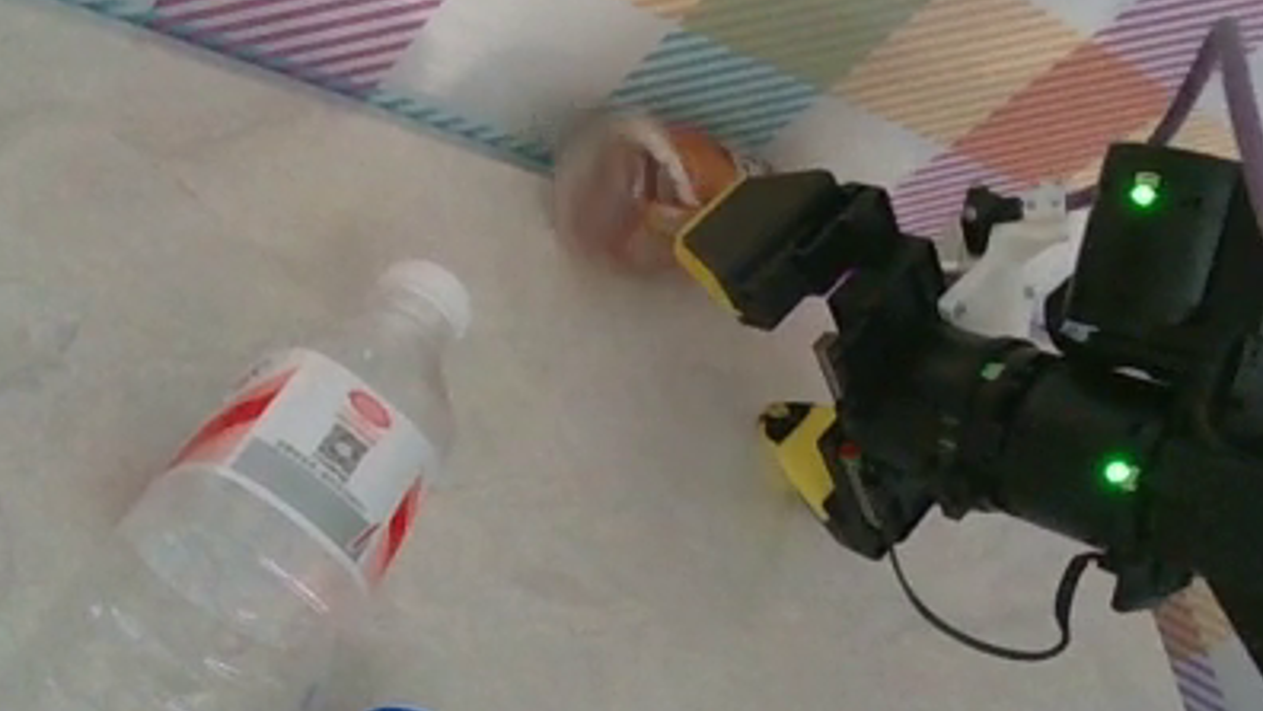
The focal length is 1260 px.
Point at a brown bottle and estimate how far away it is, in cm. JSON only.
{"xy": [633, 183], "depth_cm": 51.0}
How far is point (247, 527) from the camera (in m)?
0.305
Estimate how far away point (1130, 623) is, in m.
0.687
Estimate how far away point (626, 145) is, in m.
0.513
